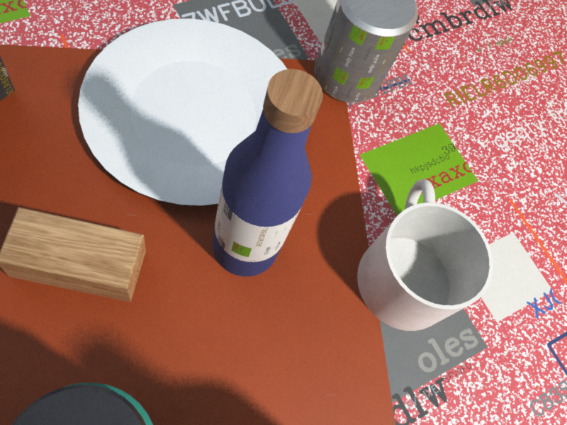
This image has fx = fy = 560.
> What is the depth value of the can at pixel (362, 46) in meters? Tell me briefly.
Approximately 0.510 metres.
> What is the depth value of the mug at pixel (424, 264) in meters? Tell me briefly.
Approximately 0.525 metres.
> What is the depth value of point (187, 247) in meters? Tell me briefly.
Approximately 0.496 metres.
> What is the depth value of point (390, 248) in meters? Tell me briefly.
Approximately 0.526 metres.
